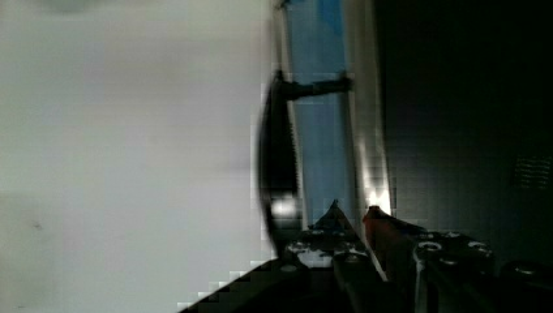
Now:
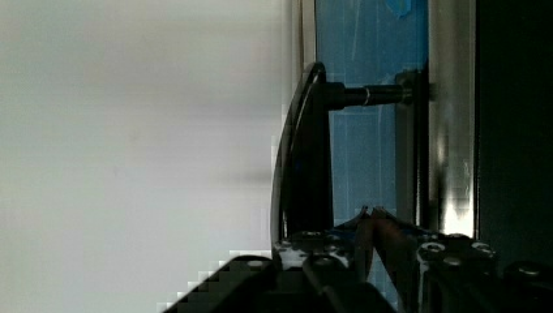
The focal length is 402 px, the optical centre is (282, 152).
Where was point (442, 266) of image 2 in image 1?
on the gripper
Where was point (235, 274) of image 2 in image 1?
on the gripper
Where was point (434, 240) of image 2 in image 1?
on the gripper
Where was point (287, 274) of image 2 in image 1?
on the gripper
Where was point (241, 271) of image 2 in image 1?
on the gripper
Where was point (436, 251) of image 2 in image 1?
on the gripper
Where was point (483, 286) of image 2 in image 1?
on the gripper
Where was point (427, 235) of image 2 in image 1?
on the gripper
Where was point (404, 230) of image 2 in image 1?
on the gripper
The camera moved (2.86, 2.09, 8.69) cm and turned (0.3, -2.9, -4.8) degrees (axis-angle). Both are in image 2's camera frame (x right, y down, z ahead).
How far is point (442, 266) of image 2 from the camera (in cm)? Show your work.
Match in image 1: it moves with the camera, so can't triangulate
Depth by eye ≈ 11.5 cm
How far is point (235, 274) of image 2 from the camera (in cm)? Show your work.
Match in image 1: it moves with the camera, so can't triangulate
Depth by eye ≈ 10.3 cm
